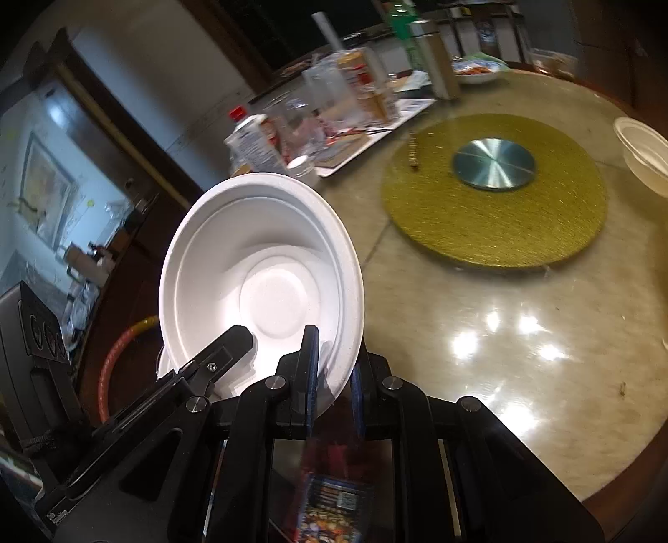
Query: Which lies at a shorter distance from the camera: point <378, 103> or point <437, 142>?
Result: point <437, 142>
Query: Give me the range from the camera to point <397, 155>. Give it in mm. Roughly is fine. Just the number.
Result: 371
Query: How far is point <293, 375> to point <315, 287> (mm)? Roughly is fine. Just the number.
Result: 68
